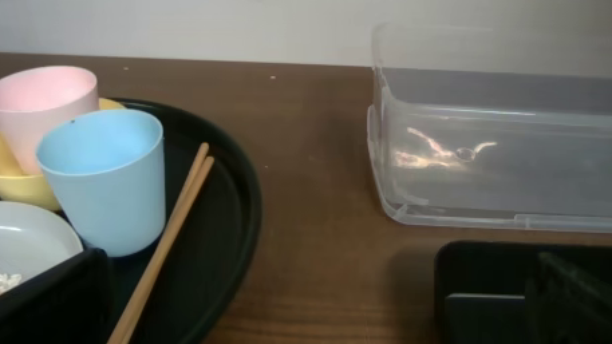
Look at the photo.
Judging by the camera image, is 'the gripper is not to the left of the pink cup' false or true?
true
Before grasping, the arm should get the pink cup into the image centre. Should the camera yaw right or left?
left
